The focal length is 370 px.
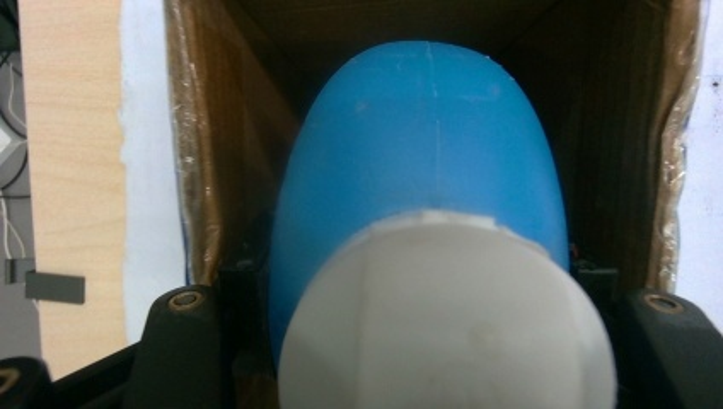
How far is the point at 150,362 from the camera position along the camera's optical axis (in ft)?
0.207

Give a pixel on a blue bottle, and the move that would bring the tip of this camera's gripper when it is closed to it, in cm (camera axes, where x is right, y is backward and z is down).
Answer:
[427,161], offset (0.4, 3.7, -1.7)

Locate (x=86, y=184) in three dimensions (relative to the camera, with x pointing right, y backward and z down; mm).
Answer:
(-201, -267, -15)

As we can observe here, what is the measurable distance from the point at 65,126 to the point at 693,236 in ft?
1.410

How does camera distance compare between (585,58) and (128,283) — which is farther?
(128,283)

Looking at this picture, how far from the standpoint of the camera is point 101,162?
264mm

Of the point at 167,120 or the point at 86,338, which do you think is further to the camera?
the point at 86,338

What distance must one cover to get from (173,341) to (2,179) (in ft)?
2.524

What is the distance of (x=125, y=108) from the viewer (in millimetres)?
245

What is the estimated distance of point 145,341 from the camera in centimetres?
6.7

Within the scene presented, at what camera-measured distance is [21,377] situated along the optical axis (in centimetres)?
6.2

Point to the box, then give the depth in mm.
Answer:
(205, 171), 76 mm

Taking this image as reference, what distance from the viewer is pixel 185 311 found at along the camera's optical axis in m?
0.075

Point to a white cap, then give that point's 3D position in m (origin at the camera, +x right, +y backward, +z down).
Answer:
(442, 314), at (0.013, -0.058, 0.017)

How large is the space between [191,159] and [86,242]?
0.263m

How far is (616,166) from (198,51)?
93mm

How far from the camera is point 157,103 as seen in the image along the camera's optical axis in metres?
0.242

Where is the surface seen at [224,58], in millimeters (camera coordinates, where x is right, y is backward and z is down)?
(-32, -84, -34)

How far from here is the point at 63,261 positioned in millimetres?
274

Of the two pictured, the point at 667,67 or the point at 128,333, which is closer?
the point at 667,67
